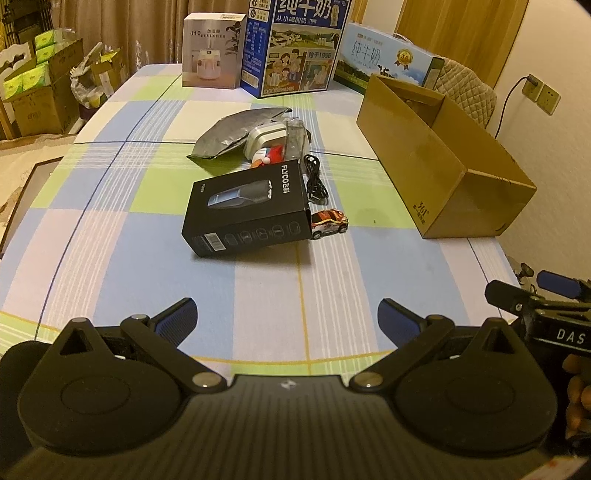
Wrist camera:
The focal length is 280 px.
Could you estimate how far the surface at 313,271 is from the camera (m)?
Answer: 0.311 m.
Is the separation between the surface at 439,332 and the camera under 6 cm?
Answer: No.
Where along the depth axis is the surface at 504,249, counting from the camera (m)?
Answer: 0.791 m.
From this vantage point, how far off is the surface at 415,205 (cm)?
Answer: 39.4 cm.
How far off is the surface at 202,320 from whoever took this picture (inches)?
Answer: 10.0 in.
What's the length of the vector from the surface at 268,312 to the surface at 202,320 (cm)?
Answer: 6.7 cm.
